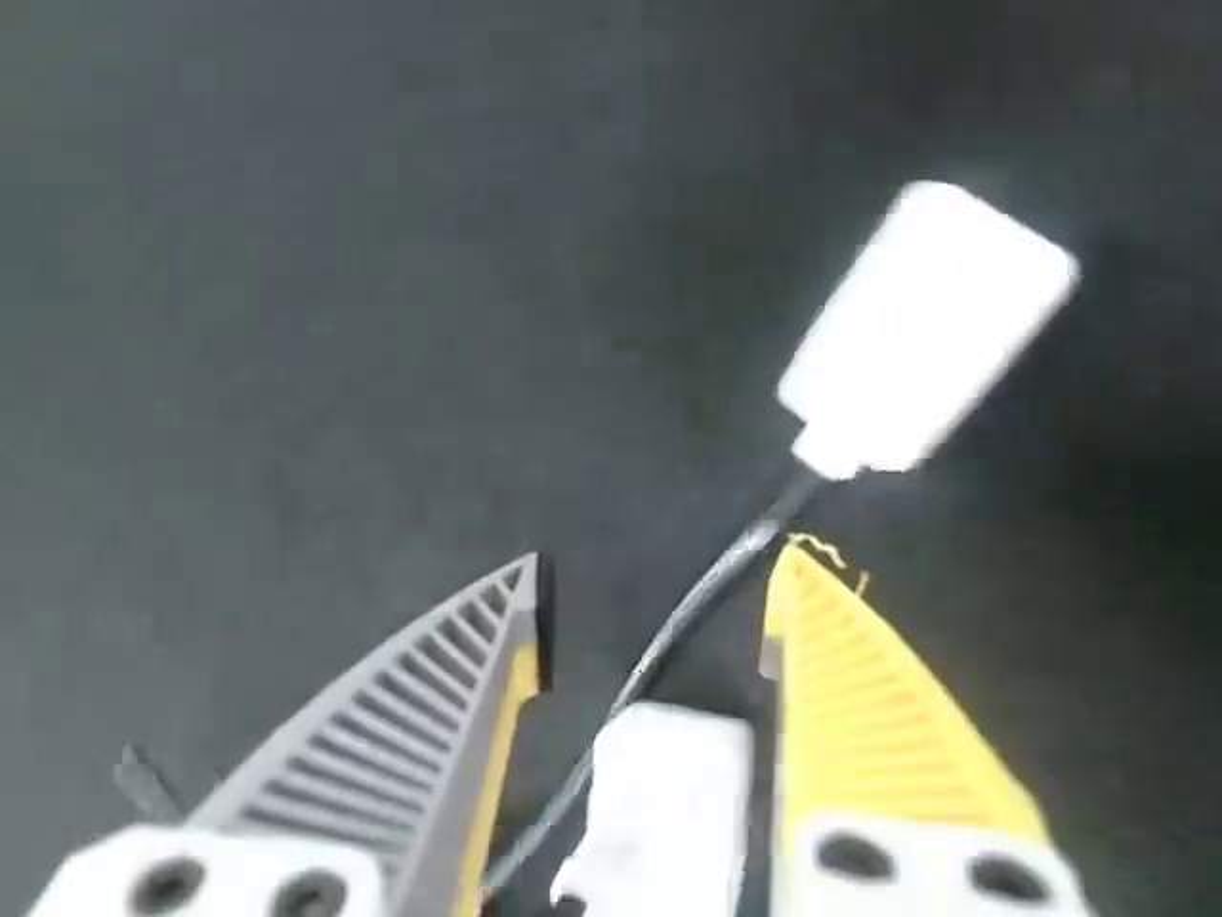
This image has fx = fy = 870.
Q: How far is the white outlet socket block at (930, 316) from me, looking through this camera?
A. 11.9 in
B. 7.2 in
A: B
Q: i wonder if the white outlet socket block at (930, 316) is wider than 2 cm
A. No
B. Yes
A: B
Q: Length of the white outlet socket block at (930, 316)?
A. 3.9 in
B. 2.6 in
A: B
